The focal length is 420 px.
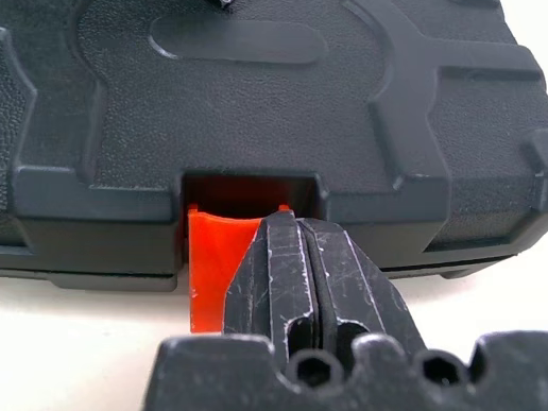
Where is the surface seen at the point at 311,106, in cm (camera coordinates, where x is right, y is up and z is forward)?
(1.1, 2.9, 12.6)

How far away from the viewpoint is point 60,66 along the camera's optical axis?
11.8 centimetres

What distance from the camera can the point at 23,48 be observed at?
119 mm

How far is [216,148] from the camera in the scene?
4.40 inches

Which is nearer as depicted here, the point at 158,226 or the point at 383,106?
the point at 158,226

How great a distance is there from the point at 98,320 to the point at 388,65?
0.419 ft

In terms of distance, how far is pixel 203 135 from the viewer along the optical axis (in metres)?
0.114

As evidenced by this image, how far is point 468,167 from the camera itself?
12.5 centimetres

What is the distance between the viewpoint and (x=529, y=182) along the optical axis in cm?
12.8

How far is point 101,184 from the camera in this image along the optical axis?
0.101 meters

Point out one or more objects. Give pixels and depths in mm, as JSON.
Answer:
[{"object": "small orange latch", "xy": [216, 250], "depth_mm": 106}]

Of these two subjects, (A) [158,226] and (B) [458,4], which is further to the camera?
(B) [458,4]

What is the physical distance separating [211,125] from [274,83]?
26mm

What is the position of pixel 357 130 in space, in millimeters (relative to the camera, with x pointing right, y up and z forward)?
(24, 22, 124)

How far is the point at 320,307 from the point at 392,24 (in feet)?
0.414

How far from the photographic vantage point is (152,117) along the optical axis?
0.114 meters

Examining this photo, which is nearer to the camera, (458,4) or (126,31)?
(126,31)

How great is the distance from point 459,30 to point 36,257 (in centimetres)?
16.5
